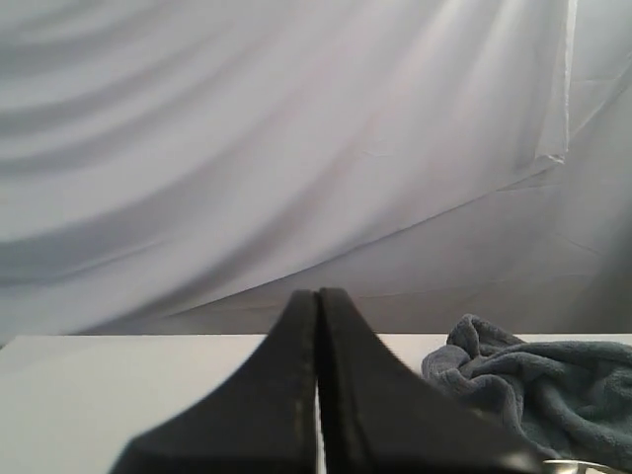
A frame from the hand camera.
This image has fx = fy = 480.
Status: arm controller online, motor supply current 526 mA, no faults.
Input: Camera distance of point [573, 261]? Tell me briefly.
Output: 1.247 m, roughly.
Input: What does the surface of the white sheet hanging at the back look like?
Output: It is plain white with soft folds and creases running across it.
Input: Please compare the towel at [552, 390] and point [238, 18] and say which is nearer to the camera. Answer in a sentence.
Output: That's the towel at [552, 390].
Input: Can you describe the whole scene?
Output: A white tabletop stands in front of a hanging white sheet. A crumpled dark grey-green cloth lies on the right side of the table. A blurry dark shape, probably part of the gripper, reaches up from the bottom of the view.
Input: Given 0.6 m, is point [311, 133] nearer the camera than that?
Output: No.
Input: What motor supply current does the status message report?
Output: 526 mA
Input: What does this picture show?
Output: It shows a white table with a crumpled greyish cloth on it, a white sheet hanging behind, and a dark blurry gripper-like shape in front.
Input: How far is point [385, 244] to the towel at [552, 390]? Tell me briefly.
Output: Approximately 0.644 m.
